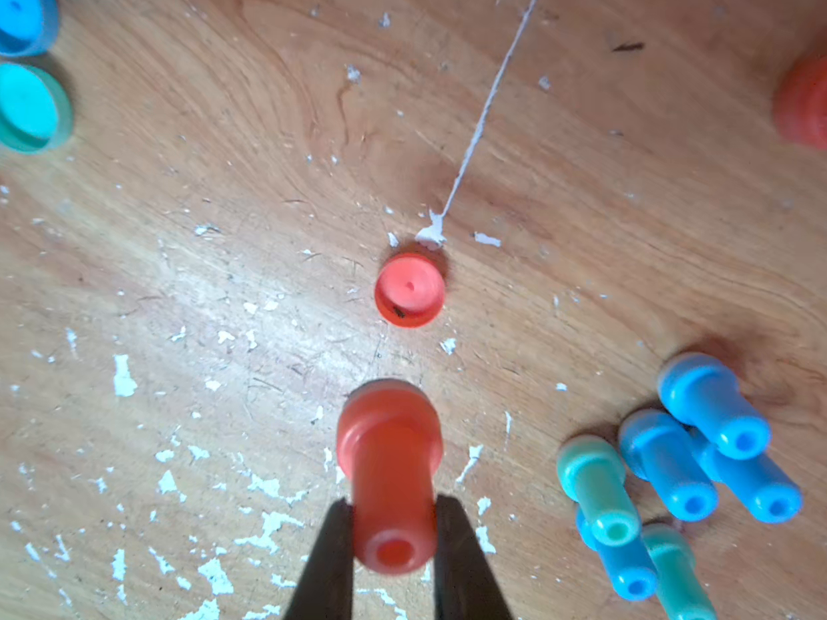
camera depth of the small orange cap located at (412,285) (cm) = 17
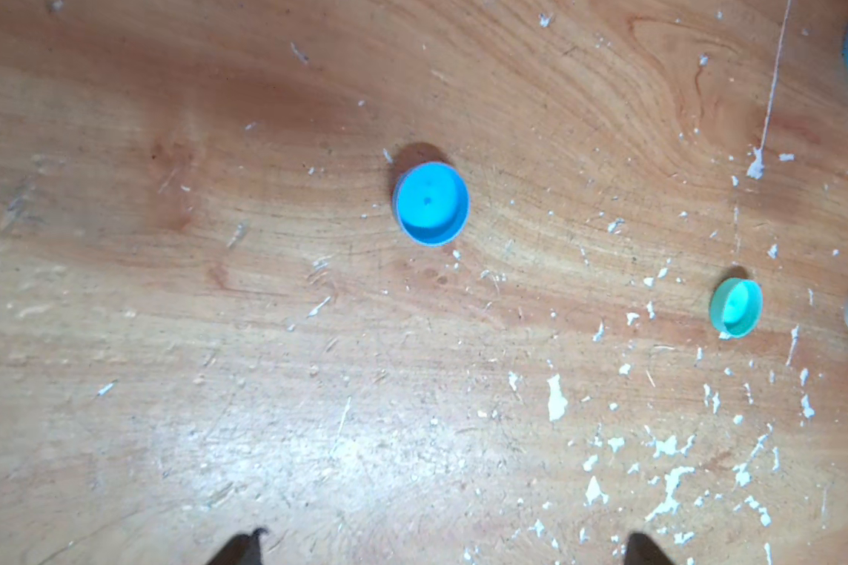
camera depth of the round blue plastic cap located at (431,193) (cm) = 17
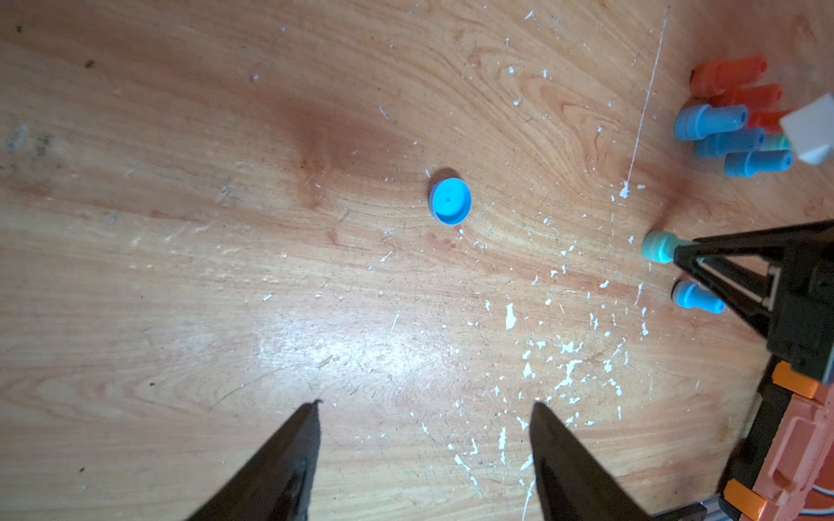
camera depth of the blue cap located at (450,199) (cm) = 18
